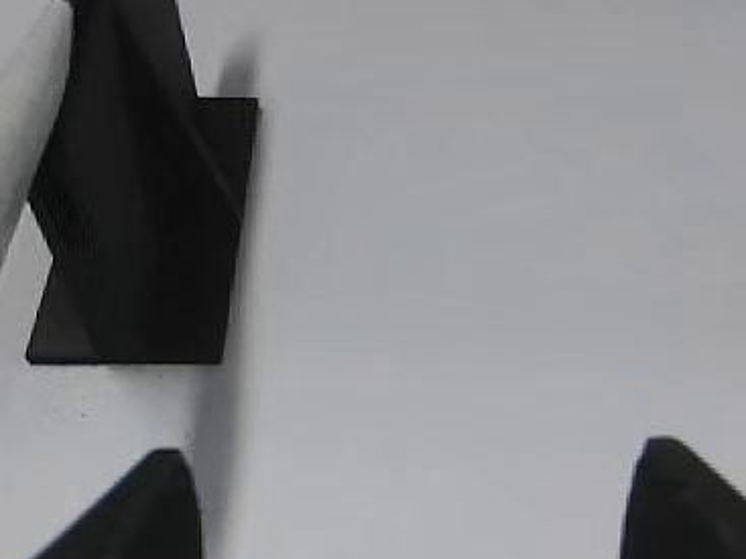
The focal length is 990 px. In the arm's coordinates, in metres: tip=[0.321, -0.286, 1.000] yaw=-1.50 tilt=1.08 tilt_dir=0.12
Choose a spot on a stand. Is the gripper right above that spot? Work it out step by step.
Stand: pixel (149, 173)
Where the gripper would land: below the image
Offset right in the image ≈ -0.116 m
Offset up in the image ≈ 0.234 m
Image right, in the arm's axes = (cos(yaw), sin(yaw)) = (cos(-1.50), sin(-1.50)) = (0.071, -0.997)
Image up, in the arm's axes = (-sin(yaw), cos(yaw)) = (0.997, 0.071)
Move = offset right · image right + offset up · image up = -0.116 · (0.071, -0.997) + 0.234 · (0.997, 0.071) = (0.225, 0.132) m
Target = tip + move = (0.321, -0.286) + (0.225, 0.132) = (0.546, -0.154) m
Distance to move = √(0.225² + 0.132²) = 0.261 m
Lined up (within 0.02 m)? 0.261 ≥ 0.02, so no
